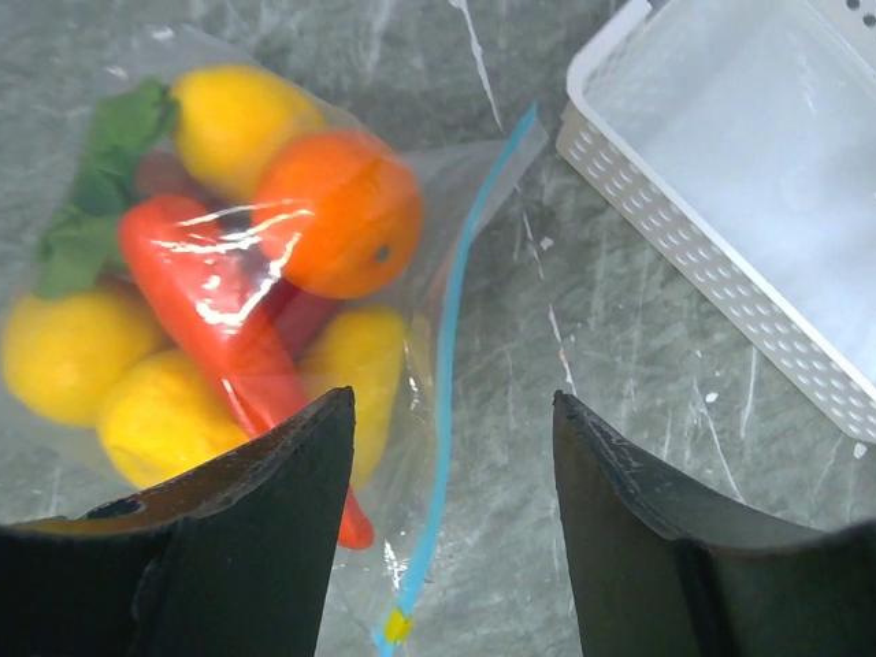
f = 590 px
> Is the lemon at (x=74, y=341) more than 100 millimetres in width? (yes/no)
no
